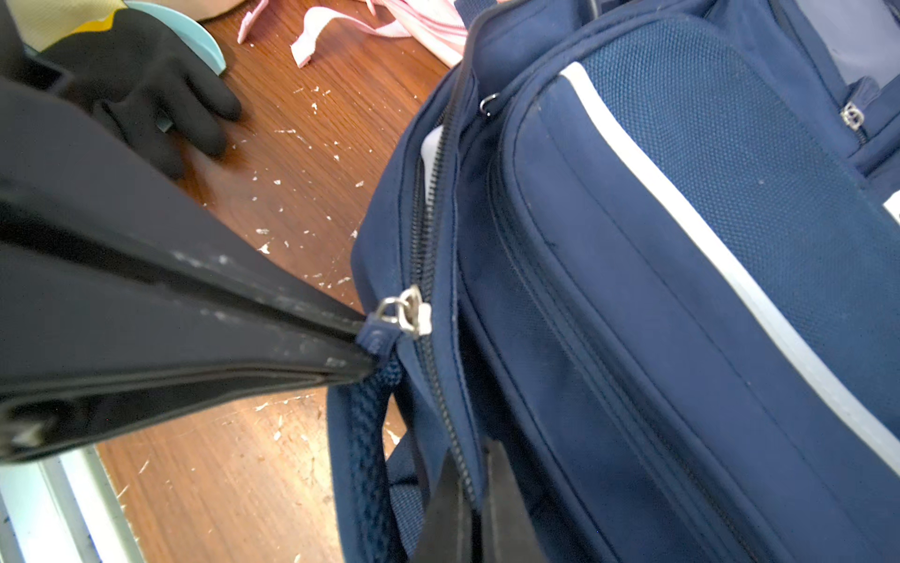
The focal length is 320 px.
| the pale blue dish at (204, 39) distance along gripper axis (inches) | 10 |
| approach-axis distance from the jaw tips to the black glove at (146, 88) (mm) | 207 |
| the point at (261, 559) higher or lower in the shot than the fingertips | lower |
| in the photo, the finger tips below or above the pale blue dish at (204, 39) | below |
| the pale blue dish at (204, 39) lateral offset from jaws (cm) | 21 left |
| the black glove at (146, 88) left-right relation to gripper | left |
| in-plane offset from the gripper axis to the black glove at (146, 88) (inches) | 9 left, 4 up |
